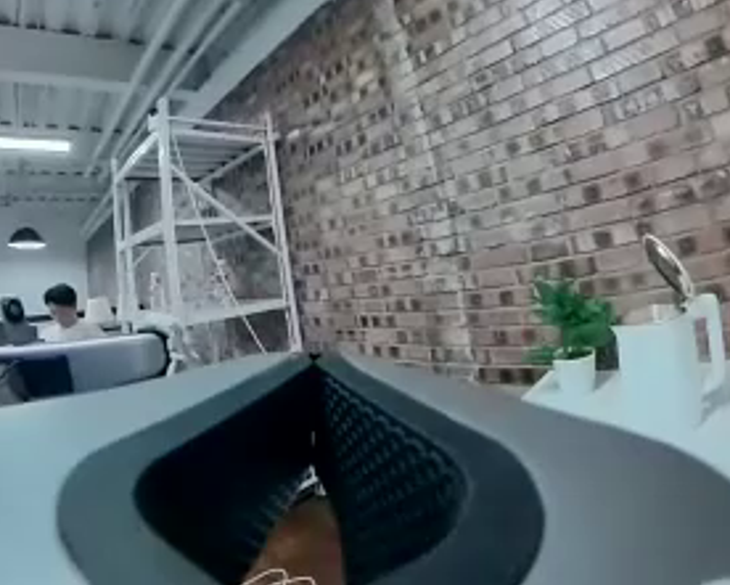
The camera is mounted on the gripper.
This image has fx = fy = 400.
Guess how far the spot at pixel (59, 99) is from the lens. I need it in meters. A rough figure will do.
roughly 2.80m
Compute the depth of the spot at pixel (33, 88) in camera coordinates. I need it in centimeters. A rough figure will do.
roughly 249cm
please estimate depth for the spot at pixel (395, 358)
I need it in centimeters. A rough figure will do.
roughly 159cm
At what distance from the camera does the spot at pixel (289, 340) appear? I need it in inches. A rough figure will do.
roughly 84in
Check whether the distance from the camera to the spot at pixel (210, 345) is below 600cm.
yes
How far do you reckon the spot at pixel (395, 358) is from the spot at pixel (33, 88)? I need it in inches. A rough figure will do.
roughly 146in
